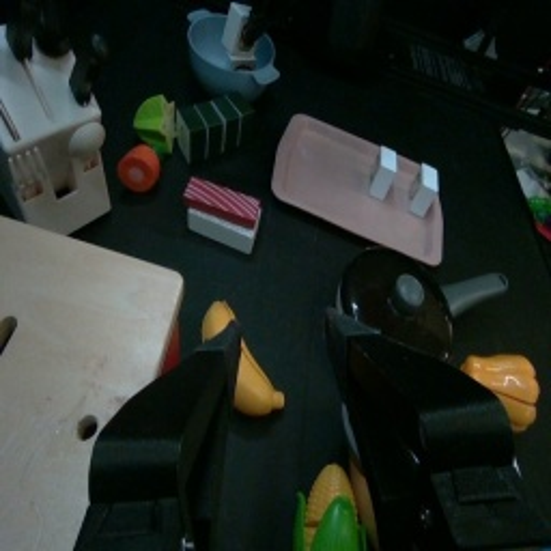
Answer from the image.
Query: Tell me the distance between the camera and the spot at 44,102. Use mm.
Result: 291 mm
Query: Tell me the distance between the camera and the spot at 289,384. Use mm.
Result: 336 mm
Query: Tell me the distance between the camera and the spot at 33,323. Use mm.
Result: 211 mm
